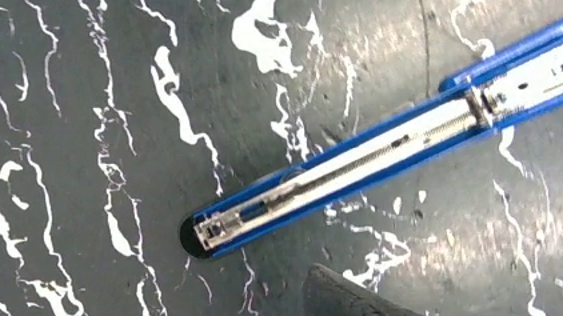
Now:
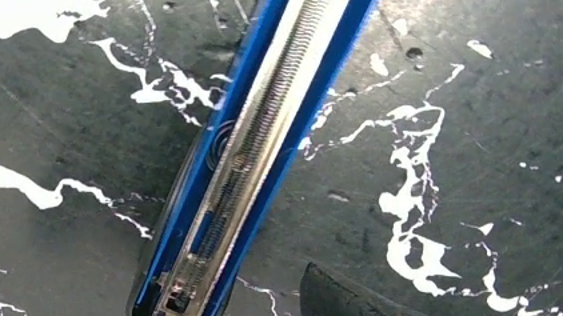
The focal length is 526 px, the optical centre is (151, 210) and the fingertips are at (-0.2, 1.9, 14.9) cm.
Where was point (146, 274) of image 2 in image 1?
[204, 208]
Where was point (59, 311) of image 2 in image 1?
[142, 195]
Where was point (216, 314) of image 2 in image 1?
[224, 251]
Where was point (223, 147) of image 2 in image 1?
[291, 178]
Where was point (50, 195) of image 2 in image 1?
[191, 135]
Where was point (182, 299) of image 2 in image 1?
[216, 230]
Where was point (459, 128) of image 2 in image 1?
[411, 267]
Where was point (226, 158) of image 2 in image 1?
[290, 183]
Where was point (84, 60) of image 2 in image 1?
[265, 88]
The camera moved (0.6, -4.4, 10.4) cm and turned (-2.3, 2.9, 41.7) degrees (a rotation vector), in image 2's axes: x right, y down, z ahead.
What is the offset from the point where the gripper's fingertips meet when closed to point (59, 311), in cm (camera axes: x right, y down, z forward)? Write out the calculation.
In image 1: (142, 195)
Lens distortion: small
Corrected for the turn = (142, 195) rotated by (2.3, -2.9, -41.7) degrees = (102, 195)
Parallax in y = 195 - 311 = -116 px
Pixels from centre = 195 - 210 = -15 px
Depth = (focal length · move down - pixels from centre · move ahead) / parallax = (526 · (-4.4) - (-15) · 10.4) / (-116) = (-2314.4 - (-156)) / (-116) = -2158.4 / (-116) = 18.6 cm
Right of the camera = (x - centre x) · depth / focal length = (59 - 151) · 18.6 / 526 = -3.3 cm
Down from the camera = (y - centre y) · depth / focal length = (311 - 210) · 18.6 / 526 = 3.6 cm
Offset = (right, down, depth) - fingertips = (-3.3, 3.6, 18.6) - (-0.2, 1.9, 14.9) = (-3.1, 1.7, 3.7) cm
Between the fingers? no
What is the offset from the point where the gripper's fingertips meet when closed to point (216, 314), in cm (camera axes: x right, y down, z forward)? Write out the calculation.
In image 1: (224, 251)
Lens distortion: small
Corrected for the turn = (224, 251) rotated by (2.3, -2.9, -41.7) degrees = (201, 182)
Parallax in y = 182 - 314 = -132 px
Pixels from centre = 182 - 210 = -28 px
Depth = (focal length · move down - pixels from centre · move ahead) / parallax = (526 · (-4.4) - (-28) · 10.4) / (-132) = (-2314.4 - (-291.2)) / (-132) = -2023.2 / (-132) = 15.3 cm
Right of the camera = (x - centre x) · depth / focal length = (216 - 151) · 15.3 / 526 = 1.9 cm
Down from the camera = (y - centre y) · depth / focal length = (314 - 210) · 15.3 / 526 = 3.0 cm
Offset = (right, down, depth) - fingertips = (1.9, 3.0, 15.3) - (-0.2, 1.9, 14.9) = (2.1, 1.1, 0.4) cm
Between the fingers? maybe
